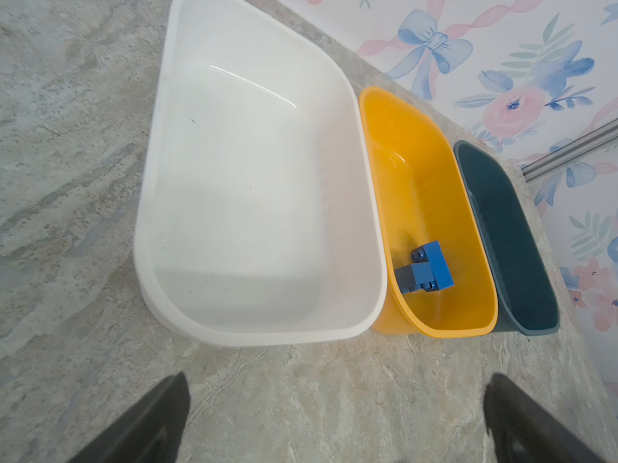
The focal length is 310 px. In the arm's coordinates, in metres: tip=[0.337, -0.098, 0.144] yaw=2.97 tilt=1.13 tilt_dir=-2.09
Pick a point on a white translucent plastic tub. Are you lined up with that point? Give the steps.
White translucent plastic tub: at (261, 261)
Spot straight below the gripper: (201, 407)
Error right in the image ≈ 0.025 m
Error up in the image ≈ 0.093 m
Image right, in the arm's axes = (cos(yaw), sin(yaw)) = (cos(2.97), sin(2.97)) = (-0.985, 0.171)
Image up, in the arm's axes = (-sin(yaw), cos(yaw)) = (-0.171, -0.985)
Move = error right × image right + error up × image up = 0.025 × (-0.985, 0.171) + 0.093 × (-0.171, -0.985) = (-0.041, -0.087) m
Goal = tip + move = (0.337, -0.098) + (-0.041, -0.087) = (0.296, -0.185) m
Length of the move = √((-0.041)² + (-0.087)²) = 0.096 m
Lined up (within 0.02 m)? 0.096 ≥ 0.02, so no
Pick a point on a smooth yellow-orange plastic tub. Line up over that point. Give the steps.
Smooth yellow-orange plastic tub: at (414, 170)
Spot straight below the gripper: (201, 407)
Error right in the image ≈ 0.225 m
Error up in the image ≈ 0.262 m
Image right, in the arm's axes = (cos(yaw), sin(yaw)) = (cos(2.97), sin(2.97)) = (-0.985, 0.171)
Image up, in the arm's axes = (-sin(yaw), cos(yaw)) = (-0.171, -0.985)
Move = error right × image right + error up × image up = 0.225 × (-0.985, 0.171) + 0.262 × (-0.171, -0.985) = (-0.266, -0.220) m
Goal = tip + move = (0.337, -0.098) + (-0.266, -0.220) = (0.071, -0.318) m
Length of the move = √((-0.266)² + (-0.220)²) = 0.345 m
Lined up to begin with (within 0.02 m)? 0.345 ≥ 0.02, so no
